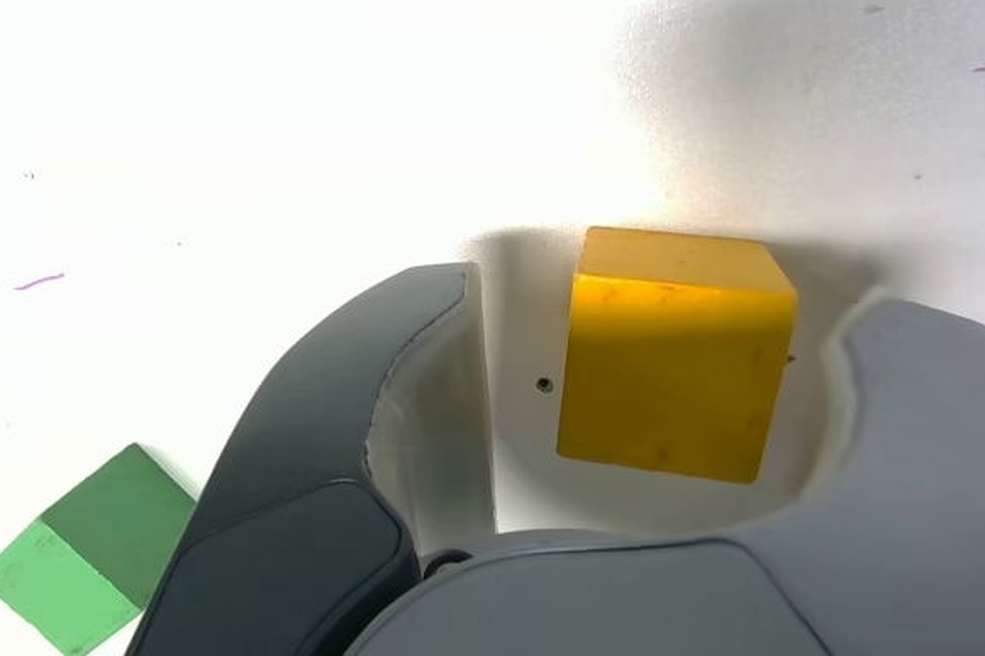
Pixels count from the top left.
Operator: Width of the plain yellow cube located at (677, 353) greater than 60 mm? Return JSON.
Robot: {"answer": false}
